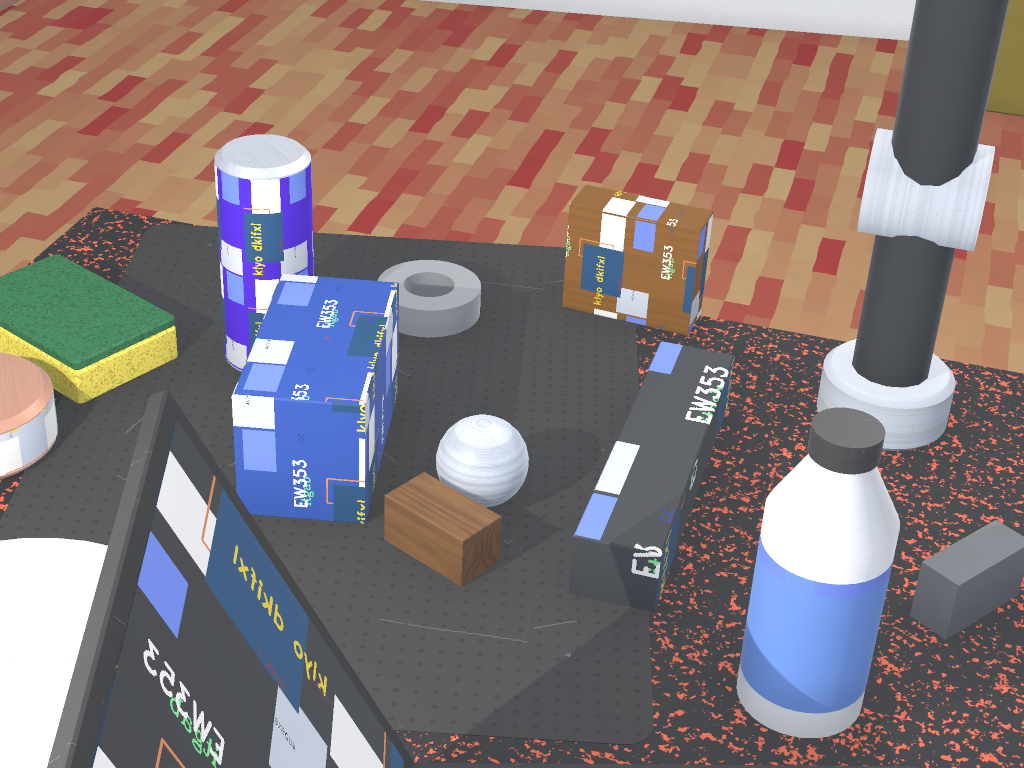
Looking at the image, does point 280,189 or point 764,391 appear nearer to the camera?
point 280,189

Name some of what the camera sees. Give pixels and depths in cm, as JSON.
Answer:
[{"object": "ball", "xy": [483, 459], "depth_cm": 83.5}, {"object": "can", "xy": [260, 229], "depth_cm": 90.5}]

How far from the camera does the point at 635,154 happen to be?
311.5 cm

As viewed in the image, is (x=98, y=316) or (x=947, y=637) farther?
(x=98, y=316)

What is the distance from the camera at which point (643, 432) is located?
86.7 cm

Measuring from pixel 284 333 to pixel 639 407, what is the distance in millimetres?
193

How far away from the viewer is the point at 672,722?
737mm

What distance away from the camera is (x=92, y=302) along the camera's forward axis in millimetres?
968

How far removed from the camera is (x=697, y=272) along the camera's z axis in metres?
1.006

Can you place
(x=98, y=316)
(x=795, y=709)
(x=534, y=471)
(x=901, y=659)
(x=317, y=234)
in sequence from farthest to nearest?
(x=317, y=234) > (x=98, y=316) > (x=534, y=471) > (x=901, y=659) > (x=795, y=709)

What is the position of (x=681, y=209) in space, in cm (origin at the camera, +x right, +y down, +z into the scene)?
(10.4, -10.7, 100.8)

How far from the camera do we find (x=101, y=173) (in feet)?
9.652

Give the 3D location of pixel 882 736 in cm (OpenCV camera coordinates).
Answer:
(16.5, 15.7, 73.6)

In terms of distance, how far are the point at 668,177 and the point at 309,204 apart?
7.126ft

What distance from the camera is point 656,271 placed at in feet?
3.312

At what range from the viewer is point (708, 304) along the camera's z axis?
103.92 inches

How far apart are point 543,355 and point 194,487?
44.0 centimetres

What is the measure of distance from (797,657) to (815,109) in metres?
2.760
